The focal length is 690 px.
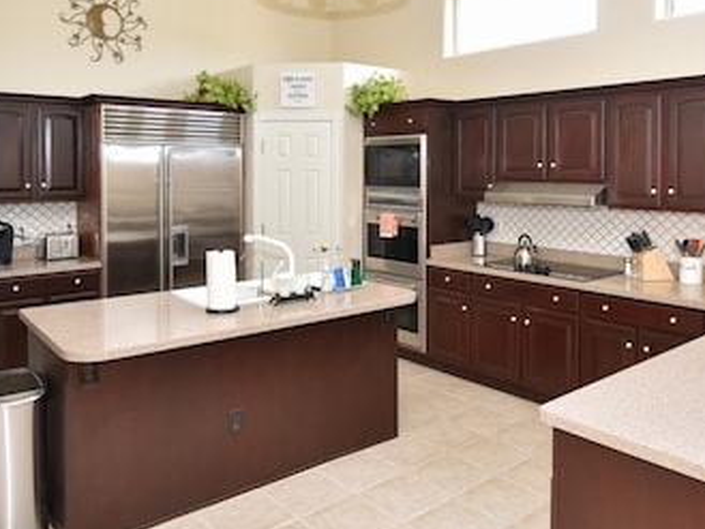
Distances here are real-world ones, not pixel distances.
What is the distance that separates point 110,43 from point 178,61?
64 cm

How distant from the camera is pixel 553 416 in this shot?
6.57 ft

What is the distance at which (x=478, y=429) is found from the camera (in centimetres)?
451

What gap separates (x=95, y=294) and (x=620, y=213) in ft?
13.6

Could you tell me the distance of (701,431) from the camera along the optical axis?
6.23 feet

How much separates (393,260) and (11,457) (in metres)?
3.62

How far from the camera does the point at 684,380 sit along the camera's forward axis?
7.87 ft

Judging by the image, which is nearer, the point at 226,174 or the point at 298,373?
the point at 298,373

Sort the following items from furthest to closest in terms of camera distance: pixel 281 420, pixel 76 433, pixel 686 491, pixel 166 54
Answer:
1. pixel 166 54
2. pixel 281 420
3. pixel 76 433
4. pixel 686 491

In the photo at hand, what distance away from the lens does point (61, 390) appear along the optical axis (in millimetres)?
3065

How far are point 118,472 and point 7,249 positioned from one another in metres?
2.97

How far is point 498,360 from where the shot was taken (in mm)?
5222

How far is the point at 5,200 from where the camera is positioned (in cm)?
545

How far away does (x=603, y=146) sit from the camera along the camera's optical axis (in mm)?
4732

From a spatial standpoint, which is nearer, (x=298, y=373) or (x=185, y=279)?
(x=298, y=373)

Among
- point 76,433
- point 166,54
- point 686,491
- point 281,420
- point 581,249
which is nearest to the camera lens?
point 686,491

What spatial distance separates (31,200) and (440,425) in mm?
3702

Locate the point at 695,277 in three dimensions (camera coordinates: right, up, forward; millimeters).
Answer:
(2223, -82, 4454)

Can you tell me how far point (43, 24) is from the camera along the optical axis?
228 inches

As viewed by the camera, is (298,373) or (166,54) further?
(166,54)

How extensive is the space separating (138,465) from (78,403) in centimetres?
44

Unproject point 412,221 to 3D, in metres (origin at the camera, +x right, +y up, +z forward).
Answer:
(0.51, 0.36, 5.81)

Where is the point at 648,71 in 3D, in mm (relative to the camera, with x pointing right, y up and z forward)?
(2066, 1348, 4777)
